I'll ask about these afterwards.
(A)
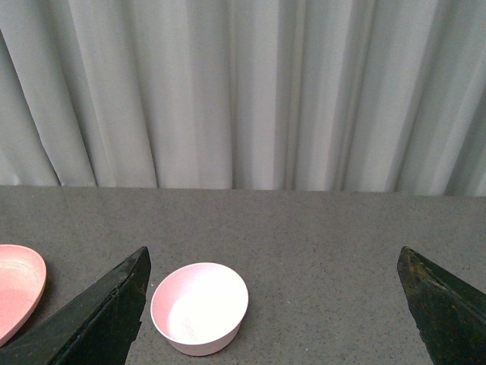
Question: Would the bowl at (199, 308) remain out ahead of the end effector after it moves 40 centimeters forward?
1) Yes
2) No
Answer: 2

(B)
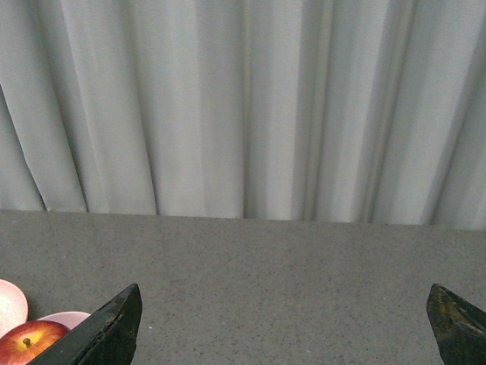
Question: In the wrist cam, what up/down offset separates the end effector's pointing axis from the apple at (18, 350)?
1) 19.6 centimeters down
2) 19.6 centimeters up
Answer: 1

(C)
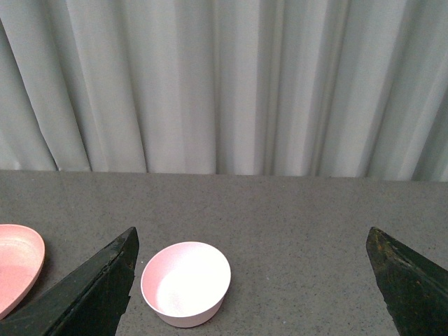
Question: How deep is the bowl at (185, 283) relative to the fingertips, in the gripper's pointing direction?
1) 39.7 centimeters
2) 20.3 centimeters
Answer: 2

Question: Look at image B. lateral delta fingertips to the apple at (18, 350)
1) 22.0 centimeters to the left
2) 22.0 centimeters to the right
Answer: 1

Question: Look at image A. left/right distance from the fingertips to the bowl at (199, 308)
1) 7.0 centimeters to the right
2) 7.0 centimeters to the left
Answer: 2

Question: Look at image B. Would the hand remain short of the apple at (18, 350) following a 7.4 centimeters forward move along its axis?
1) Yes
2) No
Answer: 1

